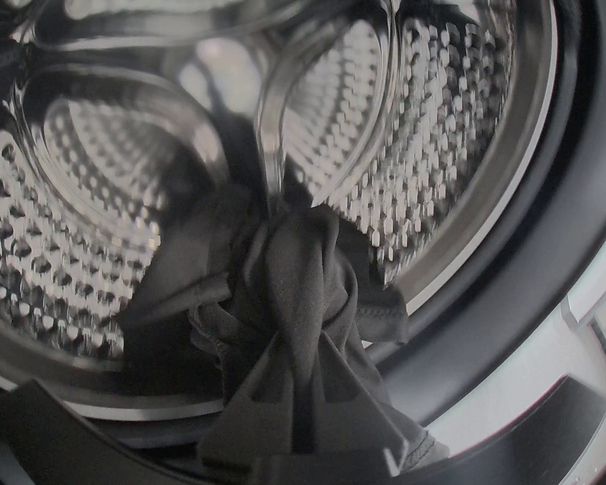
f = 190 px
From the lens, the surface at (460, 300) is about 118 millimeters away.
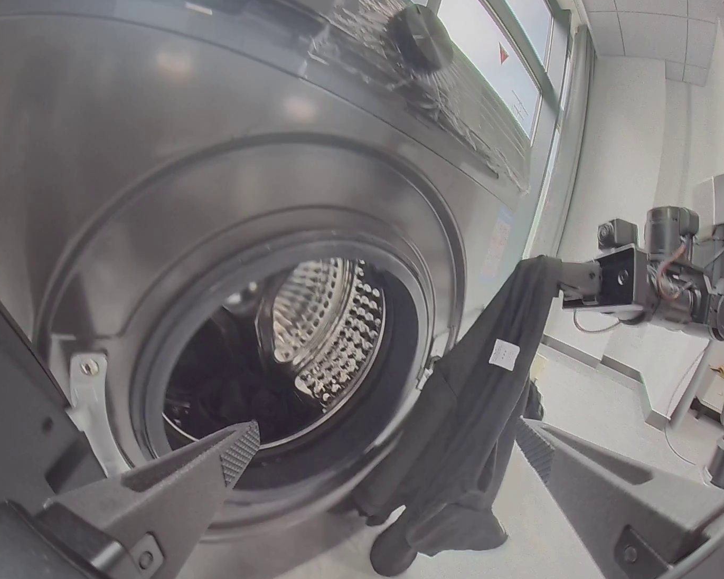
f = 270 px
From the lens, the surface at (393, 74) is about 163 millimeters away.
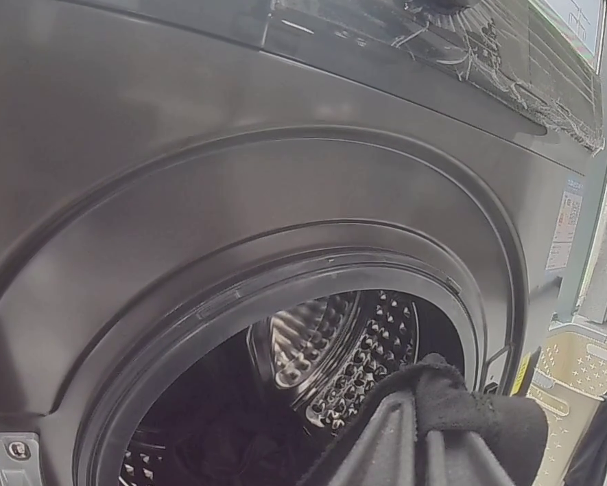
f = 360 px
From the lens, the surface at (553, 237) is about 295 millimeters away.
